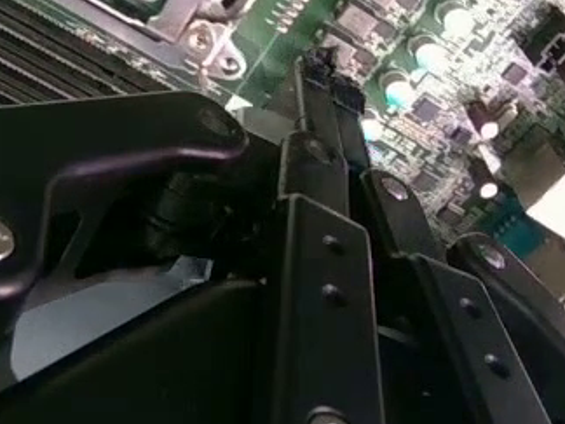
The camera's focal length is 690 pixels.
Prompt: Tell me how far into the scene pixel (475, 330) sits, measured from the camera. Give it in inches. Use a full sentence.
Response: The camera sees pixel (475, 330) at a depth of 3.6 in.

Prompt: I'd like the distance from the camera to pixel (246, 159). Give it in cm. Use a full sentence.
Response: The estimated depth of pixel (246, 159) from the camera is 11.5 cm.

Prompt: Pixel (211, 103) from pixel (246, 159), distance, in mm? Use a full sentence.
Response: distance from pixel (211, 103) to pixel (246, 159) is roughly 11 mm

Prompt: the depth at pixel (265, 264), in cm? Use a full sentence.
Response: The z-distance from the camera to pixel (265, 264) is 9.4 cm.

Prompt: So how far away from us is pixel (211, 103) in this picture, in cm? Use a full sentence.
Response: Pixel (211, 103) appears at a camera distance of 11.5 cm.

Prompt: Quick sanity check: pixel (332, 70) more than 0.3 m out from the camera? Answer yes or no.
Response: No

